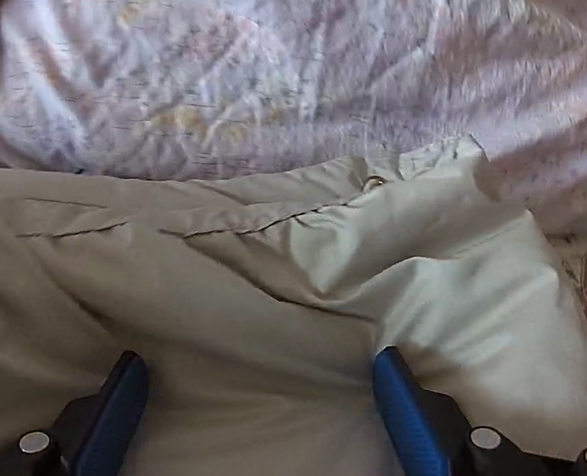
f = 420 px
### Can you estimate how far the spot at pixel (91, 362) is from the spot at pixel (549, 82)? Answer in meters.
0.276 meters

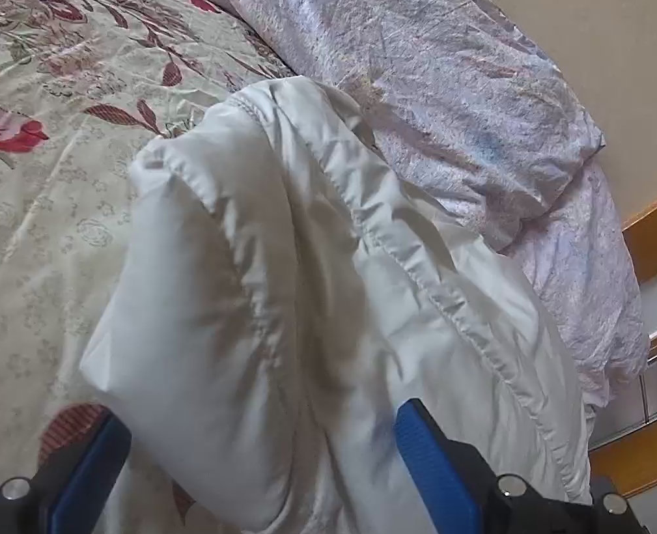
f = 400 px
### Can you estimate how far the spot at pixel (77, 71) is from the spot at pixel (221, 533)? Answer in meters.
0.240 meters

